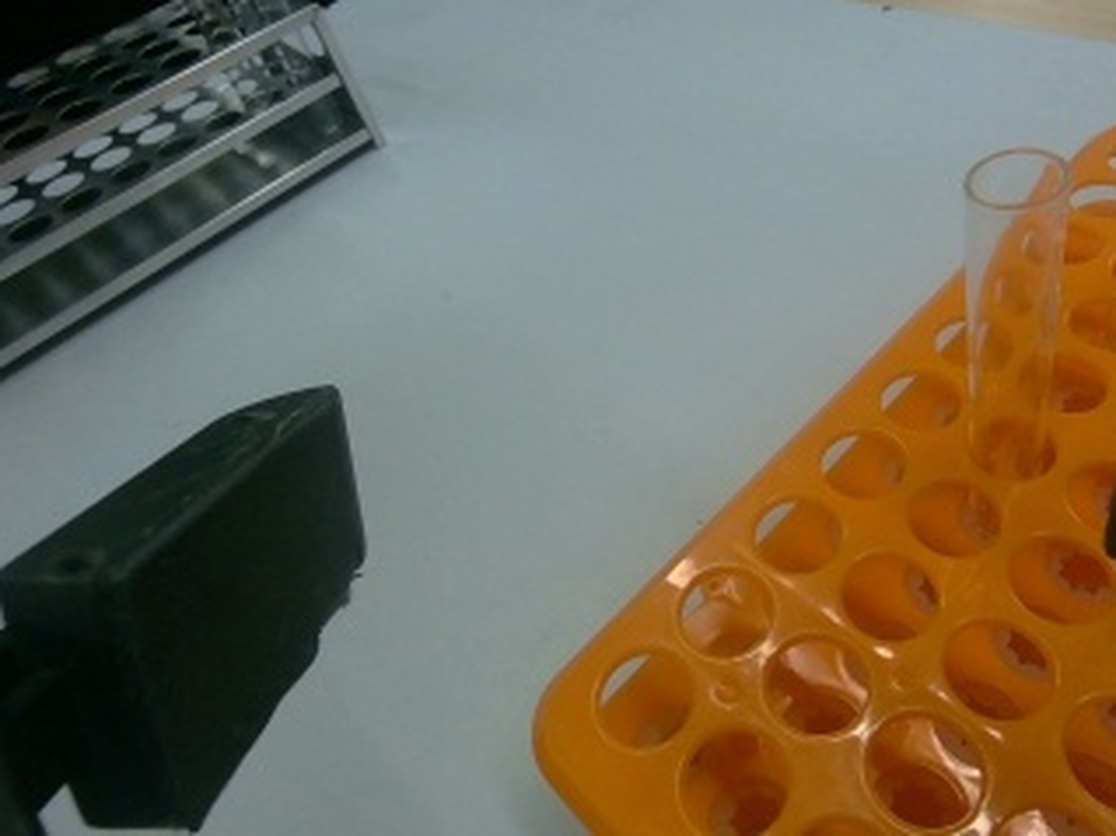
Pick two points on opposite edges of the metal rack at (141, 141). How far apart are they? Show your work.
Physical size ≈ 11.0 cm
Opposite edges: (46, 67), (165, 264)
Size in the image = √((165 − 46)² + (264 − 67)²) = 230 px
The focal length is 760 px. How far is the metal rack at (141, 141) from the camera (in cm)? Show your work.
Distance = focal length × physical size / size in the image = 760 × 11.0 / 230 = 36.3 cm
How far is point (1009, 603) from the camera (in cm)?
14.0
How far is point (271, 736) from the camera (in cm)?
20.1
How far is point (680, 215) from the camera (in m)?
0.319
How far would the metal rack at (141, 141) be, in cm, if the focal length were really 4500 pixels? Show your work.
Distance = focal length × physical size / size in the image = 4500 × 11.0 / 230 = 215.2 cm
